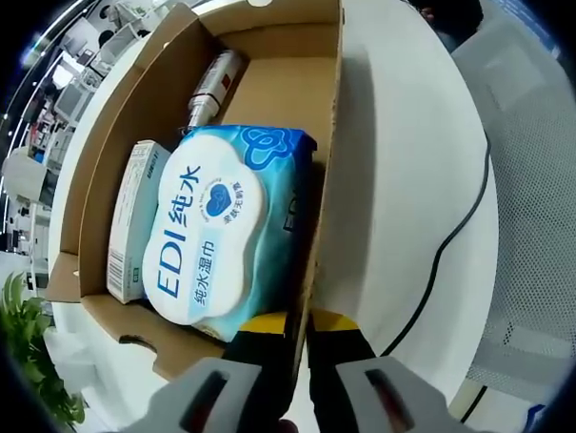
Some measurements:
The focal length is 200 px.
Prompt: depth check: point (186, 203) beyond point (341, 174)? Return a boolean.
Response: false

Prompt: What distance is there between point (137, 254) and point (181, 364), in centimetres? Tell me briefly.
Response: I get 8 centimetres.

Prompt: How far does point (181, 364) lie from the point of view of this shot, in centimetres? Tell me briefly.
Response: That's 7 centimetres.

Prompt: Tell me which of point (220, 302) and point (137, 254) sits nearer to the lens. Tell me briefly.
Response: Point (220, 302) is nearer.

Prompt: Report the depth value at point (252, 187). Use centimetres. Tell me briefly.
Response: It's about 9 centimetres away.

